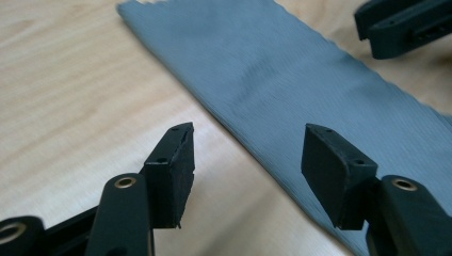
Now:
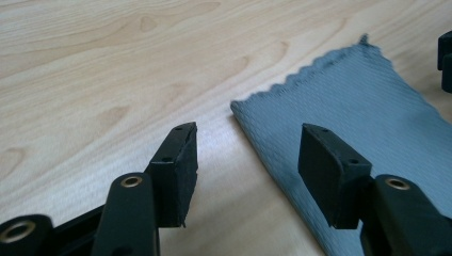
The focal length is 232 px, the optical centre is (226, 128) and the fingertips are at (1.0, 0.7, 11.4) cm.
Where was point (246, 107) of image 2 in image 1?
[134, 11]
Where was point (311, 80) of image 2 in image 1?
out of view
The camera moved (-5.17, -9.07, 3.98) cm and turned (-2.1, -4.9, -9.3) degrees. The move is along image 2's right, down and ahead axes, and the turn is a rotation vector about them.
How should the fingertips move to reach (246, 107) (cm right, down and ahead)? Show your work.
Same point in image 1: (134, 11)
Lens distortion: small
With the camera's turn undone = (134, 11) rotated by (2.1, 4.9, 9.3) degrees = (175, -8)
Parallax in y = -8 - 107 = -115 px
Pixels from centre = -8 - 128 = -136 px
Depth = (focal length * move down - pixels from centre * move ahead) / parallax = (232 * (-9.07) - (-136) * 3.98) / (-115) = (-2104.24 - (-541.28)) / (-115) = -1562.96 / (-115) = 13.6 cm
Right of the camera = (x - centre x) * depth / focal length = (246 - 226) * 13.6 / 232 = 1.2 cm
Down from the camera = (y - centre y) * depth / focal length = (107 - 128) * 13.6 / 232 = -1.2 cm
Offset = (right, down, depth) - fingertips = (1.2, -1.2, 13.6) - (1.0, 0.7, 11.4) = (0.2, -1.9, 2.2) cm
Would the fingertips close on that exact spot? no
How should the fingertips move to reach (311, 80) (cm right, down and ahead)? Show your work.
Same point in image 1: out of view, so can't triangulate
Depth by eye ~ 15.4 cm
Right of the camera = (x - centre x) * depth / focal length = (311 - 226) * 15.4 / 232 = 5.6 cm
Down from the camera = (y - centre y) * depth / focal length = (80 - 128) * 15.4 / 232 = -3.2 cm
Offset = (right, down, depth) - fingertips = (5.6, -3.2, 15.4) - (1.0, 0.7, 11.4) = (4.6, -3.9, 4.0) cm
Would the fingertips close on that exact spot? no
